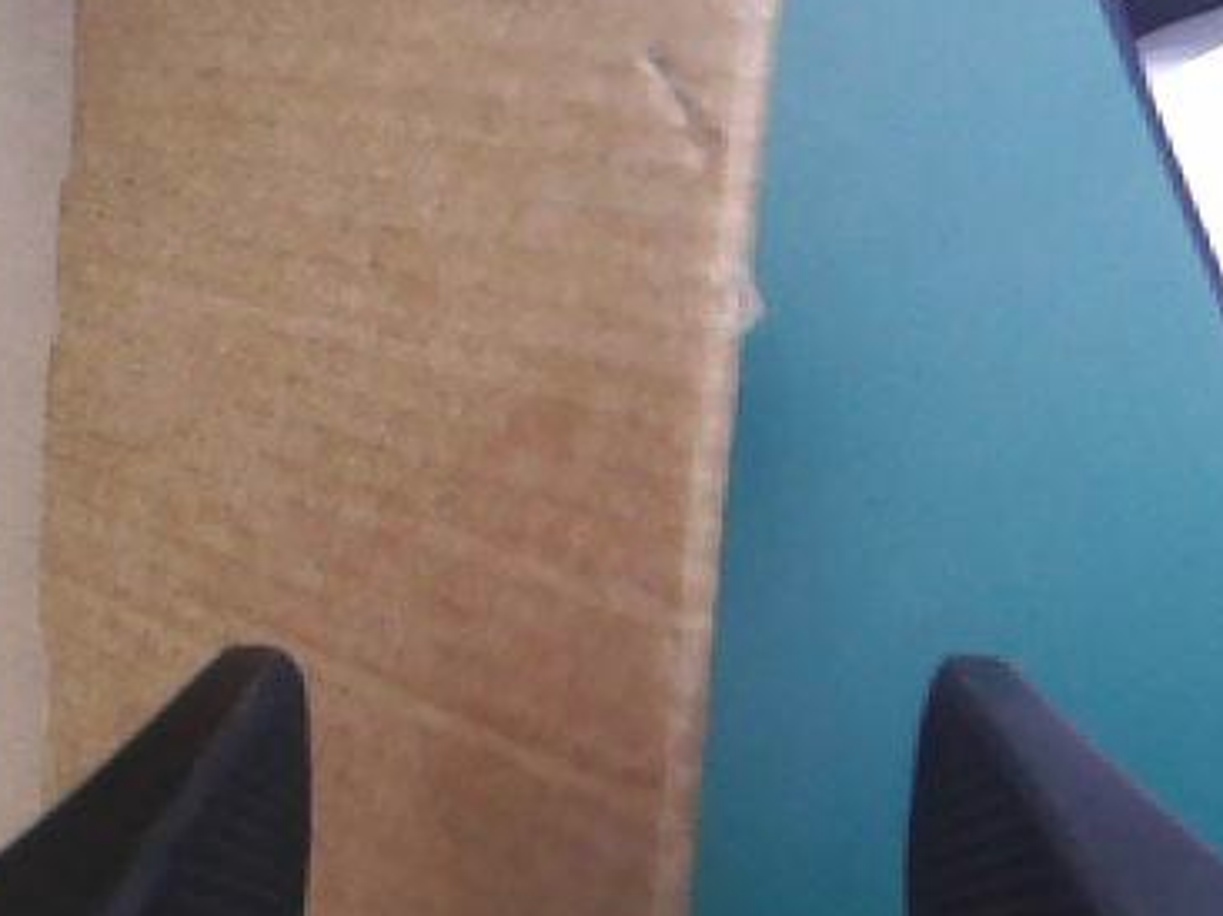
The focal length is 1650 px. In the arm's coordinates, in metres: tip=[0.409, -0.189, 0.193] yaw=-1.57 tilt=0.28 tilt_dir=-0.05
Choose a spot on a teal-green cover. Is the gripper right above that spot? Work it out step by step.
Teal-green cover: pixel (933, 279)
Where the gripper would land: (609, 769)
Error right in the image ≈ 0.041 m
Error up in the image ≈ 0.034 m
Image right, in the arm's axes = (cos(yaw), sin(yaw)) = (cos(-1.57), sin(-1.57)) = (0.001, -1.000)
Image up, in the arm's axes = (-sin(yaw), cos(yaw)) = (1.000, 0.001)
Move = error right * image right + error up * image up = 0.041 * (0.001, -1.000) + 0.034 * (1.000, 0.001) = (0.034, -0.041) m
Target = tip + move = (0.409, -0.189) + (0.034, -0.041) = (0.443, -0.230) m
Distance to move = sqrt(0.034^2 + (-0.041)^2) = 0.053 m
Lined up (within 0.02 m)? 0.053 >= 0.02, so no
